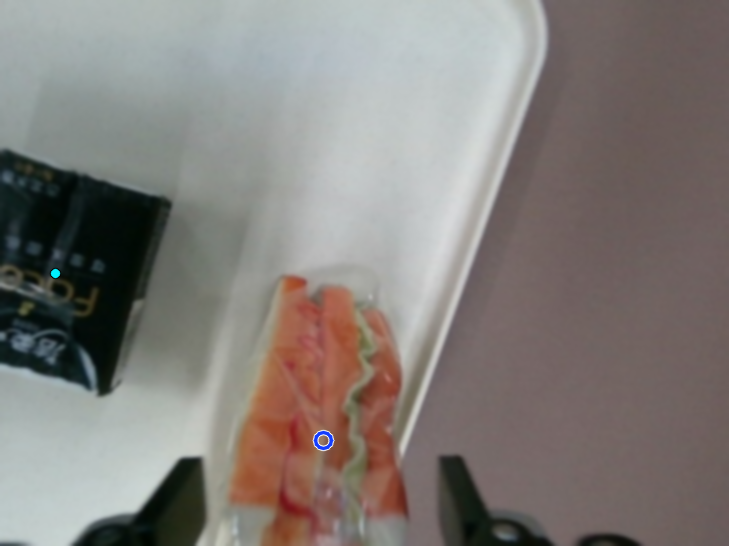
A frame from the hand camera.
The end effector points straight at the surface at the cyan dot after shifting 9.0 cm to the left and 5.8 cm up.
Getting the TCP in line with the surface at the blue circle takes 0.1 cm to the left and 0.8 cm up.
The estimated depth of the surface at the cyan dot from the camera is 16.9 cm.
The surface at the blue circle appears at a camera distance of 15.8 cm.
